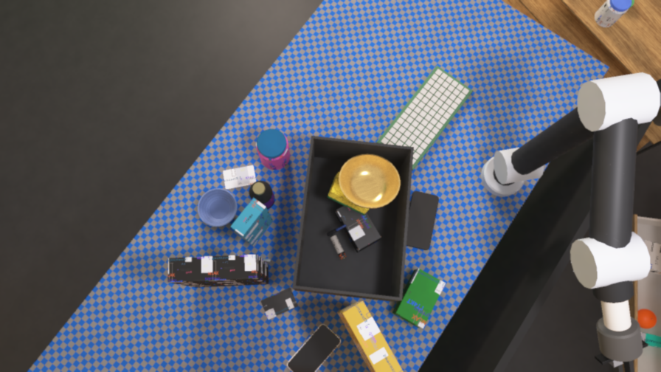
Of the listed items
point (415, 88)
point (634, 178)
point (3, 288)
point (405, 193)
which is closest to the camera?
point (634, 178)

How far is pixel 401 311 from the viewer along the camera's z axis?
1346 mm

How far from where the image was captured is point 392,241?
1.452 metres

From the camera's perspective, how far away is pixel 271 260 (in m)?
1.434

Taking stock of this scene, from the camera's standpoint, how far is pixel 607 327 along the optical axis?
99.2cm

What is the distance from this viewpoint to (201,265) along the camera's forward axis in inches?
45.66

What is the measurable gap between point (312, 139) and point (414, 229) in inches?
14.98

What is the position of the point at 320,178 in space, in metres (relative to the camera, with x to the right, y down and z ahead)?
(-0.028, -0.022, 1.487)

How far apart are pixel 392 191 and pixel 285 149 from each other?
0.299 m

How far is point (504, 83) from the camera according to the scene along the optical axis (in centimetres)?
156.8

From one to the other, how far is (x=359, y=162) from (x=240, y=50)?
1262mm

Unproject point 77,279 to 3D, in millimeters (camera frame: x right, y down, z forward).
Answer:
(-1028, 379, 2159)

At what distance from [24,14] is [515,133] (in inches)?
86.98

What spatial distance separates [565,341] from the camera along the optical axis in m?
2.147

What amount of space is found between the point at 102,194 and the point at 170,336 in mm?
1073

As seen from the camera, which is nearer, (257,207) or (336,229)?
(257,207)

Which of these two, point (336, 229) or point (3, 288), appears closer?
point (336, 229)

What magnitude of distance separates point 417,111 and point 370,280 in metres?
0.499

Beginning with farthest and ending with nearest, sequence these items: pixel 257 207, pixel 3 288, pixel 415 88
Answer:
pixel 3 288 → pixel 415 88 → pixel 257 207

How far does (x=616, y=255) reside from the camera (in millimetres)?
910

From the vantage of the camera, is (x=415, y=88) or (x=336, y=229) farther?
(x=415, y=88)

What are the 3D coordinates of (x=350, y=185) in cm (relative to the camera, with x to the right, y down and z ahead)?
(5.2, -0.1, 137.0)

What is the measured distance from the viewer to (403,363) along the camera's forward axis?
4.538ft
